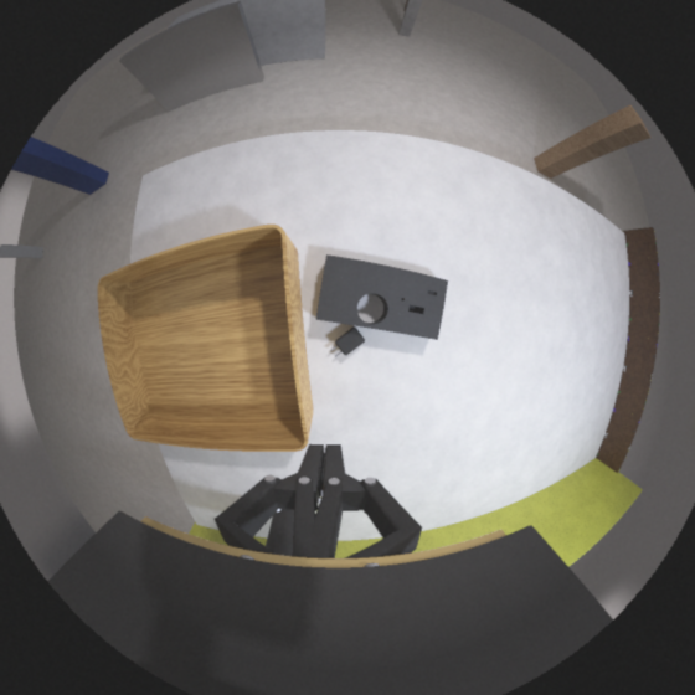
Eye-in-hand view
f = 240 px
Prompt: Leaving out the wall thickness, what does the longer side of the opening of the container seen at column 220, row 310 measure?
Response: around 0.39 m

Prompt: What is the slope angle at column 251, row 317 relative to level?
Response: around 0°

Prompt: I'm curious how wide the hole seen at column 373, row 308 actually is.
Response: around 0.05 m

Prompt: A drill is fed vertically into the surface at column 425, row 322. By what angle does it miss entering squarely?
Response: around 0°

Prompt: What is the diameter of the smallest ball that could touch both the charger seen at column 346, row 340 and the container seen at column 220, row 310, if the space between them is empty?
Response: around 0.04 m

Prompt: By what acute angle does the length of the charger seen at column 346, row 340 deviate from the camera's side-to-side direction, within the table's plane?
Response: around 37°

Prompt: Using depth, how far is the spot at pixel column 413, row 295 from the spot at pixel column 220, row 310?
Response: around 0.34 m

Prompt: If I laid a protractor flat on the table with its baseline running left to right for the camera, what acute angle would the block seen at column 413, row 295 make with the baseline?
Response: around 9°

